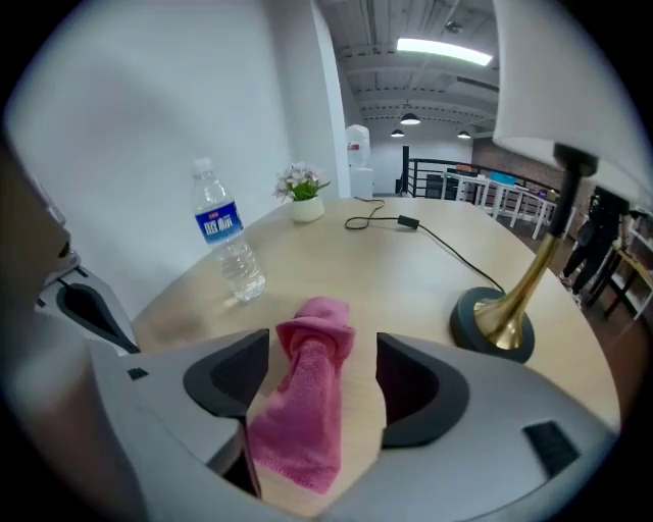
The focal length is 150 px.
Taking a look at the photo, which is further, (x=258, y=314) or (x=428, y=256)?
(x=428, y=256)

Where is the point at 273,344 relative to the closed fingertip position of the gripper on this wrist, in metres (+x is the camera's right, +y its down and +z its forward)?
(-0.057, 0.064, 0.081)

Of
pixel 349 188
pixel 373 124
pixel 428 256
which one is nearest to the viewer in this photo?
pixel 428 256

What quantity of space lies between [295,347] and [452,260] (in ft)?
1.119

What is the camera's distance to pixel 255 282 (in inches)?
10.42

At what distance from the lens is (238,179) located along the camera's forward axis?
56.2 cm

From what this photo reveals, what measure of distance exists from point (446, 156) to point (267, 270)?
6.595 m

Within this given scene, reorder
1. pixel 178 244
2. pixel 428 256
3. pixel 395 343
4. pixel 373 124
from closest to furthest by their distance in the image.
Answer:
pixel 395 343, pixel 428 256, pixel 178 244, pixel 373 124

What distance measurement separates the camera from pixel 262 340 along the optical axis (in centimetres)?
7.8

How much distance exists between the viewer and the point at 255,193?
66.6 centimetres

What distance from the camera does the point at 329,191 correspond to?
111.6cm

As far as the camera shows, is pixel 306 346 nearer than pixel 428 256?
Yes

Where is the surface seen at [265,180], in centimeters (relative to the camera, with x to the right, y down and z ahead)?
(-28.5, -39.6, 72.1)

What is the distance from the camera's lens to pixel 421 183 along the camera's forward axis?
10.382ft

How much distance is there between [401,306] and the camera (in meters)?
0.208

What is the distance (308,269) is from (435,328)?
0.797ft

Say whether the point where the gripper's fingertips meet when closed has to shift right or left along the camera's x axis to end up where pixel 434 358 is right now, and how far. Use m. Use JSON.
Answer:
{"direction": "right", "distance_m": 0.055}

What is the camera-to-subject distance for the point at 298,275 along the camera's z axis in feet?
0.996

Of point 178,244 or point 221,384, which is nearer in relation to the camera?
point 221,384

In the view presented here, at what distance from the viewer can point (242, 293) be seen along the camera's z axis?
253 mm

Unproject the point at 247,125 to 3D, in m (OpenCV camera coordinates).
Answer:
(-0.339, -0.607, 0.538)

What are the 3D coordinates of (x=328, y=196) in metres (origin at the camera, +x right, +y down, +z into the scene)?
(0.053, -0.475, 1.140)

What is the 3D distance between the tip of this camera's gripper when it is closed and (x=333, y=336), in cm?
3.1

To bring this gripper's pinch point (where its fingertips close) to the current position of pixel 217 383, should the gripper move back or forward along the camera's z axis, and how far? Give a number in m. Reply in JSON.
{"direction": "back", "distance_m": 0.064}

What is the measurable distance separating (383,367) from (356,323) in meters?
0.129

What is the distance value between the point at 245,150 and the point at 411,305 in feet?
2.657

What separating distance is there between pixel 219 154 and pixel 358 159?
5.061 ft
